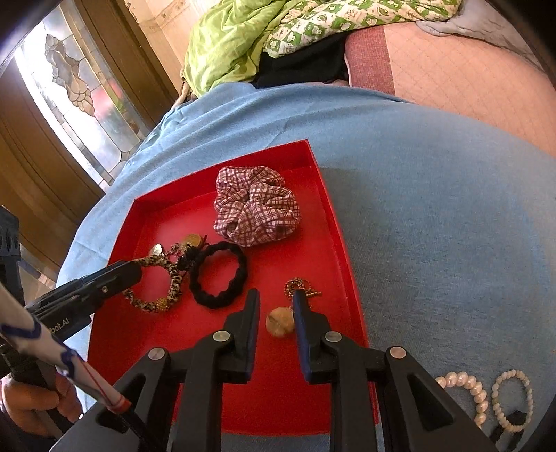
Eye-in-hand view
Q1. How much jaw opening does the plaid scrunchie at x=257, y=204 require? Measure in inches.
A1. 2.9 in.

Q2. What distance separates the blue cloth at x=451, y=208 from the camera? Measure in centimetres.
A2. 14.5 cm.

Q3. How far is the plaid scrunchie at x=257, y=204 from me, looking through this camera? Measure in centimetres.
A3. 16.1 cm.

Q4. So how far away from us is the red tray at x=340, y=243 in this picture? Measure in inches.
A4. 5.1 in.

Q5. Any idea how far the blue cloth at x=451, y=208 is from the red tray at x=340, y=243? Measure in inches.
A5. 5.0 in.

